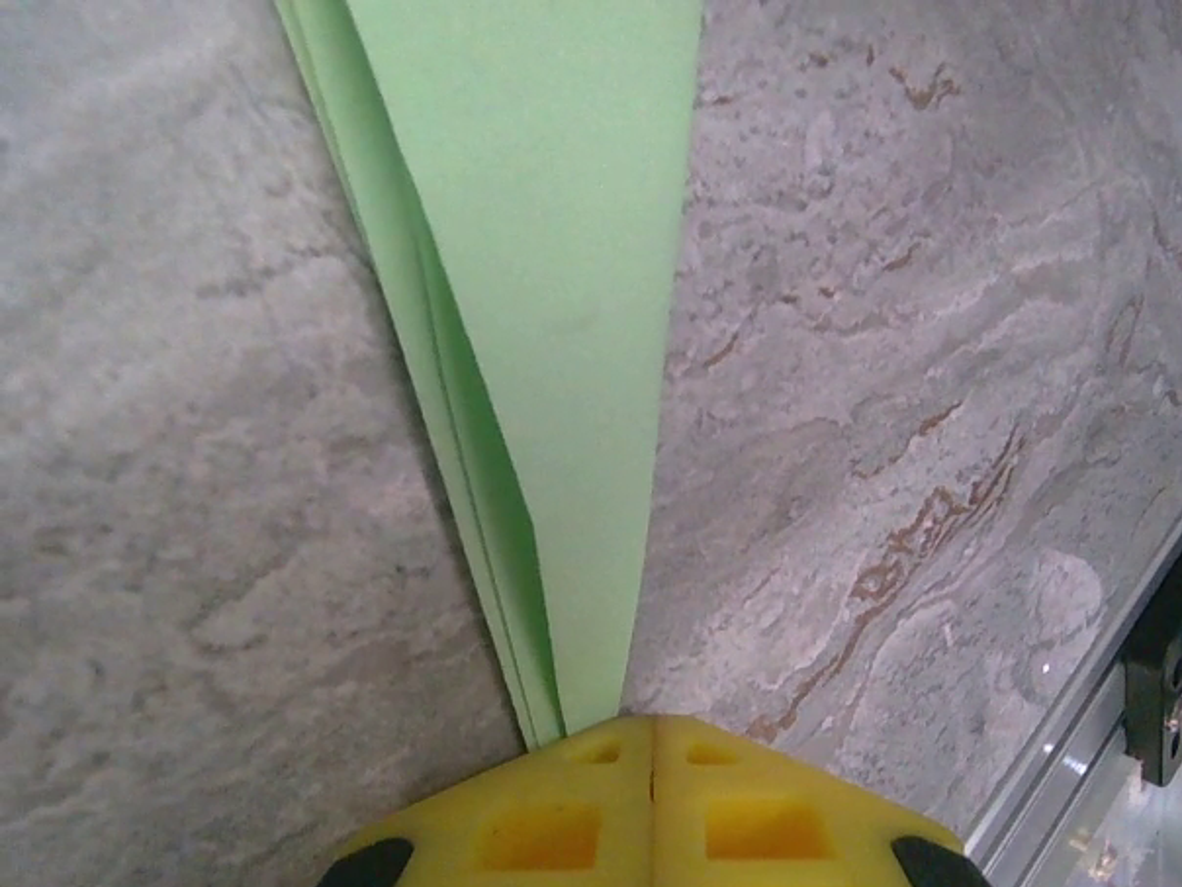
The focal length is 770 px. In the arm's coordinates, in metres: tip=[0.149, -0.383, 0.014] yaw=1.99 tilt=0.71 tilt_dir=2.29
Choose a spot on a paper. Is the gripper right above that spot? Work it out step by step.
Paper: at (558, 294)
Spot straight below the gripper: (638, 753)
Error right in the image ~ -0.013 m
Error up in the image ~ 0.055 m
Image right, in the arm's axes = (cos(yaw), sin(yaw)) = (cos(1.99), sin(1.99)) = (-0.407, 0.913)
Image up, in the arm's axes = (-sin(yaw), cos(yaw)) = (-0.913, -0.407)
Move = error right * image right + error up * image up = -0.013 * (-0.407, 0.913) + 0.055 * (-0.913, -0.407) = (-0.045, -0.034) m
New position = tip + move = (0.149, -0.383) + (-0.045, -0.034) = (0.104, -0.417) m
Distance to move = sqrt((-0.045)**2 + (-0.034)**2) = 0.056 m
Lined up (within 0.02 m)? 0.056 >= 0.02, so no
